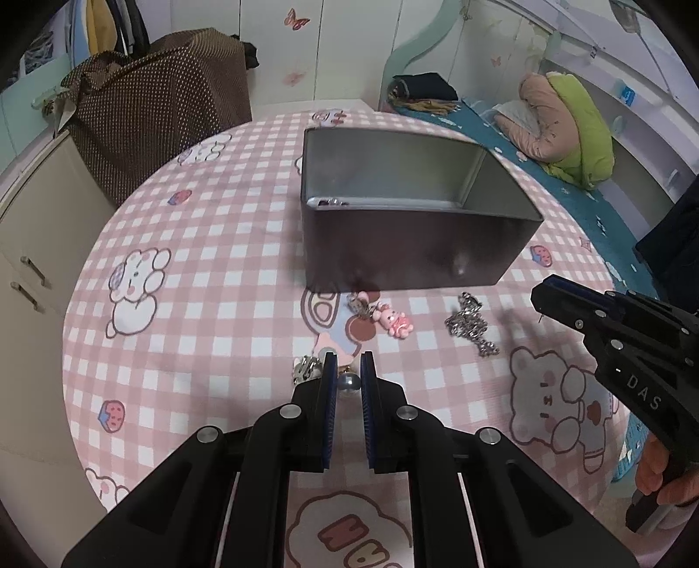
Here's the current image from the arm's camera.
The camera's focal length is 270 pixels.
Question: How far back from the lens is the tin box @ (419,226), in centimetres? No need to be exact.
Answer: Somewhere near 13 cm.

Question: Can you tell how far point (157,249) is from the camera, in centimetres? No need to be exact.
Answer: Roughly 18 cm from the viewpoint.

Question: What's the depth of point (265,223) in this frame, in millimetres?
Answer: Point (265,223) sits about 199 mm away.

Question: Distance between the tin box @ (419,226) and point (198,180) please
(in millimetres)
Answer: Around 232 mm, point to point.

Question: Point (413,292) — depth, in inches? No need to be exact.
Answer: I'd say 7 in.

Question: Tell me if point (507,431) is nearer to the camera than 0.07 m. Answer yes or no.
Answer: no

